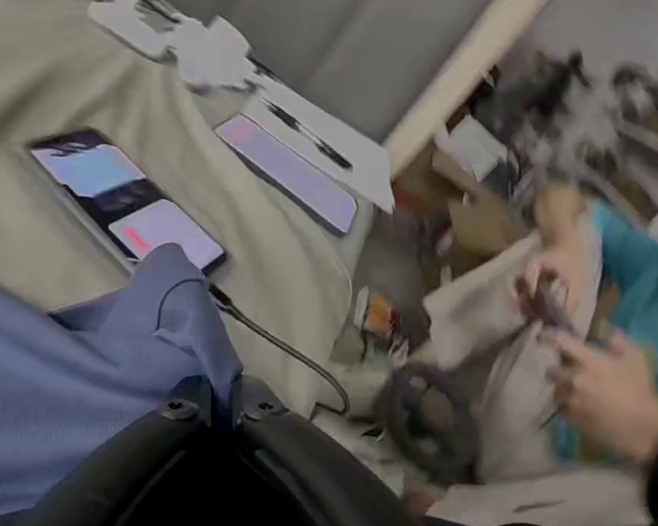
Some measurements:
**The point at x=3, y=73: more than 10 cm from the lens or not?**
Yes.

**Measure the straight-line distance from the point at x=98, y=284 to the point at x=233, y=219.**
12.4 cm.

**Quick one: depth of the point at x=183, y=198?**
28.4 cm.

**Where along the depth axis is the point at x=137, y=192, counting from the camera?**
24.7 cm.

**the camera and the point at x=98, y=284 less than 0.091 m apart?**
No.

